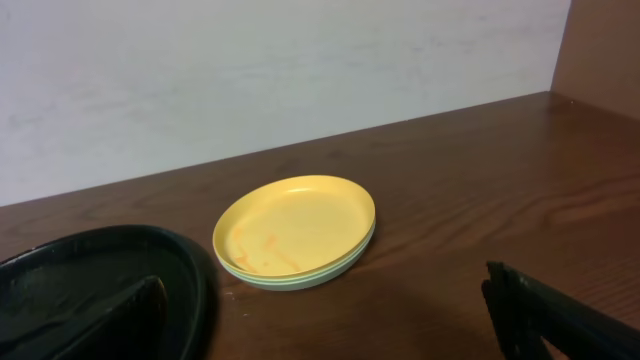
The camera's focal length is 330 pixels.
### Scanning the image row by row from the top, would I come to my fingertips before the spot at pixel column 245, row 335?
yes

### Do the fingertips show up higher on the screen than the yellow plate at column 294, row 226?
no

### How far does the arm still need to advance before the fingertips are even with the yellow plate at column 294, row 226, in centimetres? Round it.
26 centimetres

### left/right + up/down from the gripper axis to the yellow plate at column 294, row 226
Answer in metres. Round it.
left: 0.03 metres, down: 0.15 metres

